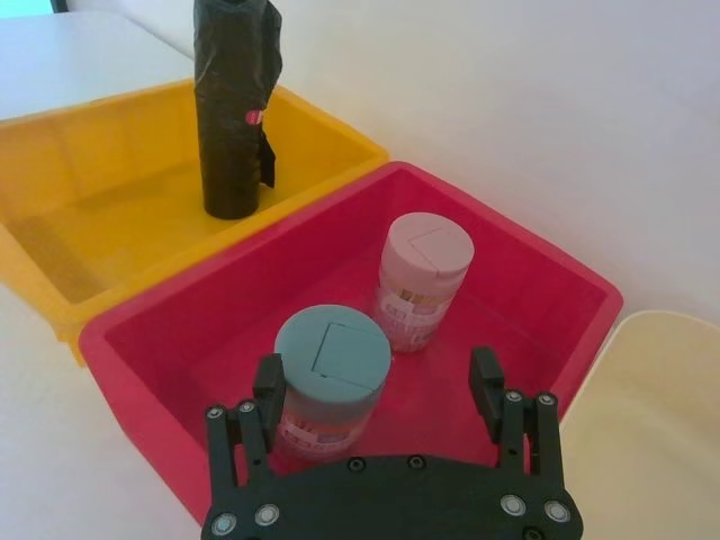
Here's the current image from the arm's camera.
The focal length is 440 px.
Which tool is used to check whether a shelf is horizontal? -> A spirit level
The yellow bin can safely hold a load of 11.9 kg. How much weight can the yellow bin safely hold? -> The yellow bin can safely hold 11.9 kg.
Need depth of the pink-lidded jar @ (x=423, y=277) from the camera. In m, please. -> around 0.236 m
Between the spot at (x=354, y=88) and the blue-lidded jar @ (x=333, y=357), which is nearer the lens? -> the blue-lidded jar @ (x=333, y=357)
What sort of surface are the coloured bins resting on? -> A plain white surface
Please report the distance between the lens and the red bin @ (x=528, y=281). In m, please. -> around 0.294 m
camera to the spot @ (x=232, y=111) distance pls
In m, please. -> around 0.285 m
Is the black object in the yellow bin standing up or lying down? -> Standing upright
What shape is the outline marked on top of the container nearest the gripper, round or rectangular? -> Rectangular
